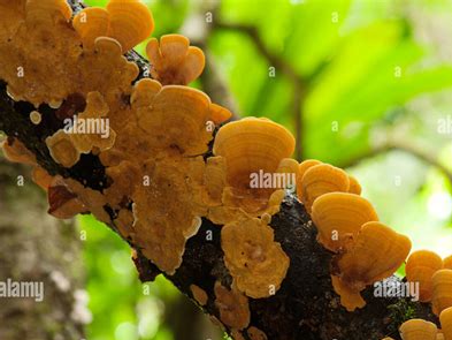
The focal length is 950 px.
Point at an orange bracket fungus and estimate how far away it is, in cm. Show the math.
Position in the image: (252, 167)
Edge pixels: (242, 217), (261, 119)
Size in the image = sqrt((261 - 242)^2 + (217 - 119)^2) = 100 px
True size ≈ 4.0 cm
Distance from the camera = focal length * true size / size in the image = 950 * 4.0 / 100 = 38.0 cm
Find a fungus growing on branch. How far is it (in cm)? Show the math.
Position in the image: (173, 210)
Edge pixels: (158, 266), (178, 156)
Size in the image = sqrt((178 - 158)^2 + (266 - 156)^2) = 112 px
True size ≈ 4.7 cm
Distance from the camera = focal length * true size / size in the image = 950 * 4.7 / 112 = 39.9 cm
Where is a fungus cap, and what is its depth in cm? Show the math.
Position in the image: (368, 262)
Edge pixels: (339, 294), (393, 231)
Size in the image = sqrt((393 - 339)^2 + (294 - 231)^2) = 83 px
True size ≈ 3.3 cm
Distance from the camera = focal length * true size / size in the image = 950 * 3.3 / 83 = 37.8 cm
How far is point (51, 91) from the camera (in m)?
0.398
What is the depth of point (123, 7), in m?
0.398
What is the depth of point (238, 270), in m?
0.388
